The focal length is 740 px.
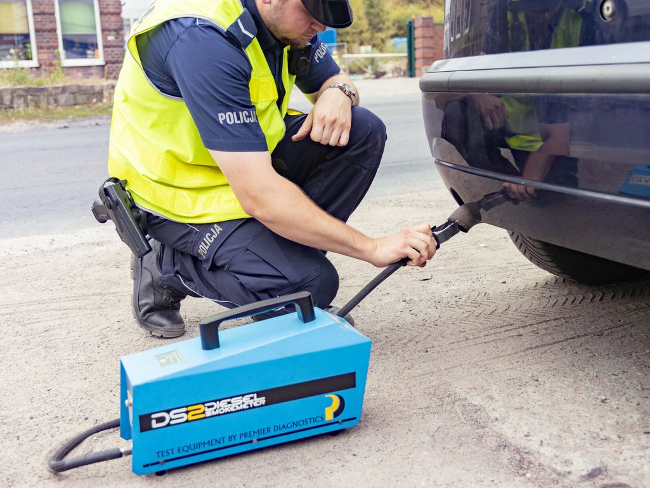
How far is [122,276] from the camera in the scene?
10.6ft

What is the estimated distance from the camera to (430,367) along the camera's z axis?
2.15 metres

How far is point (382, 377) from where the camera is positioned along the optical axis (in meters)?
2.10

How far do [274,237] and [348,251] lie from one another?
29 centimetres

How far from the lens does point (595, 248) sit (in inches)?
66.0

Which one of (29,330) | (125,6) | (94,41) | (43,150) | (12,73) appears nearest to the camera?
(29,330)

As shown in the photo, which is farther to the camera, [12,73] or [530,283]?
[12,73]

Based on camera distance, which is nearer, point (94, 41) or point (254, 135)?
point (254, 135)

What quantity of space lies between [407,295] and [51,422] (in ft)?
4.44

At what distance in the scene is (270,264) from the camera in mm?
2225

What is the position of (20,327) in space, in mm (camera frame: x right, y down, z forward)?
(-1075, 295, 2665)

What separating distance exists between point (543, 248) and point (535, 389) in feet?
2.21

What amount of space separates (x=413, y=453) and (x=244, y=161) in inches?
33.8

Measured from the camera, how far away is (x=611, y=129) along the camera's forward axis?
1.51 meters

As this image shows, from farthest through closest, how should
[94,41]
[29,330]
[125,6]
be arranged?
[125,6]
[94,41]
[29,330]

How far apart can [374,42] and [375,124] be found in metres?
36.6

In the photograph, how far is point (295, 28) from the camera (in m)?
2.13

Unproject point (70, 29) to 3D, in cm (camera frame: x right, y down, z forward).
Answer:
(-669, -564, 1971)

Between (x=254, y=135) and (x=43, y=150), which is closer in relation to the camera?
(x=254, y=135)

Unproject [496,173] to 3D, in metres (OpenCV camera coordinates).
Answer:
(0.44, -0.18, 1.88)

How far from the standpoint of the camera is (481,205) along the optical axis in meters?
2.04

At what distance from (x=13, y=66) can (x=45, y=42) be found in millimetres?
2342

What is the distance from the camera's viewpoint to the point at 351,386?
5.72 feet
